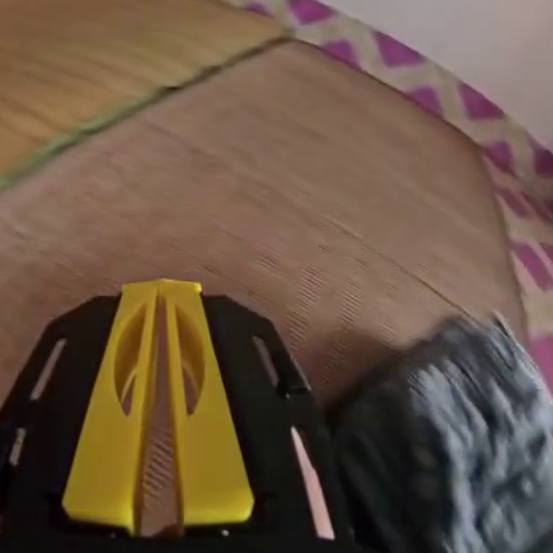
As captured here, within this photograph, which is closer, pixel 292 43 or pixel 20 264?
pixel 20 264

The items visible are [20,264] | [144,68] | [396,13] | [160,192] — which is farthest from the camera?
[396,13]

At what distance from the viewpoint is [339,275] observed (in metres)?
0.568

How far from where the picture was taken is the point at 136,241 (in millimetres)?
438

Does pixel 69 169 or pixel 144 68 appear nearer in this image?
pixel 69 169

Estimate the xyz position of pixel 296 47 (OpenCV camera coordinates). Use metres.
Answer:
(0.117, -0.843, 1.289)

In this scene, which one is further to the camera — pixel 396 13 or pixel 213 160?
pixel 396 13

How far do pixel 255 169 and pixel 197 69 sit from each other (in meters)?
0.382

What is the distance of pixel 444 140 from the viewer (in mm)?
1261

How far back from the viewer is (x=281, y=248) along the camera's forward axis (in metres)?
0.548

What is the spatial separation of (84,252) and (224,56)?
2.616 ft

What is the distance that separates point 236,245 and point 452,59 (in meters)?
1.386

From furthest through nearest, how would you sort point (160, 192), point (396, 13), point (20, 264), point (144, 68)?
1. point (396, 13)
2. point (144, 68)
3. point (160, 192)
4. point (20, 264)

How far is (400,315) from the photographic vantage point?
576mm

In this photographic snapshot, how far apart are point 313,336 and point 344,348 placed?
4.6 centimetres

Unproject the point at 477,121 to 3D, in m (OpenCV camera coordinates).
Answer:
(0.860, -0.614, 1.423)

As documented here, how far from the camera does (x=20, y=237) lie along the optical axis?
0.364 m

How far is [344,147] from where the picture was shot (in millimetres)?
860

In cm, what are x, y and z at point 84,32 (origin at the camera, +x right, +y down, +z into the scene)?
(-44.8, -63.8, 76.5)

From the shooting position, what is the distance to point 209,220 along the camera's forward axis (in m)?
0.518

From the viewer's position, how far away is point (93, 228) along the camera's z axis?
0.422 m

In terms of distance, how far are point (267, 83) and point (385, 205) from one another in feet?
1.491

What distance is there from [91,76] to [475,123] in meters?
1.452
